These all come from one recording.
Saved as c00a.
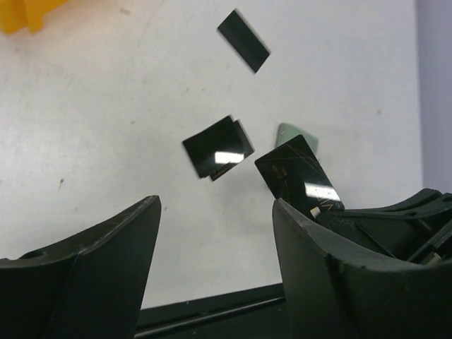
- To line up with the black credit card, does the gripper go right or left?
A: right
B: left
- A
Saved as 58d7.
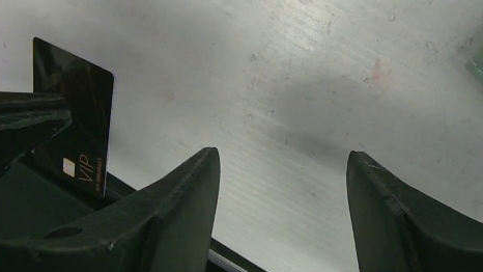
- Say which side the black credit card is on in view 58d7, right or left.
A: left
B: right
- A
